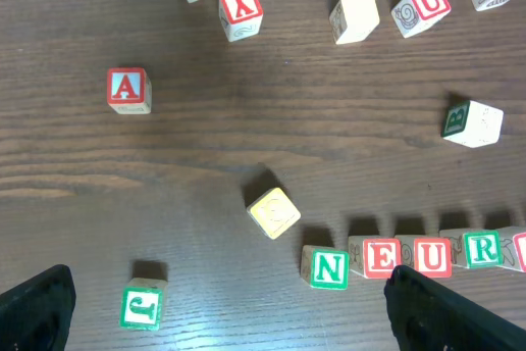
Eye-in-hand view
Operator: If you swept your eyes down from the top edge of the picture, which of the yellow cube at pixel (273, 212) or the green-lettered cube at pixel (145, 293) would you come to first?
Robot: the yellow cube
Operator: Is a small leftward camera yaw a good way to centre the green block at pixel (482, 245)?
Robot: no
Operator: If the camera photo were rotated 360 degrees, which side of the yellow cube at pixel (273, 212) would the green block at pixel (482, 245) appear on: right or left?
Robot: right
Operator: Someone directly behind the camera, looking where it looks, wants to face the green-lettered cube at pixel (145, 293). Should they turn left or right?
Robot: left
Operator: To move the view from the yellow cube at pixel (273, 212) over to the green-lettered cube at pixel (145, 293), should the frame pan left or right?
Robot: left
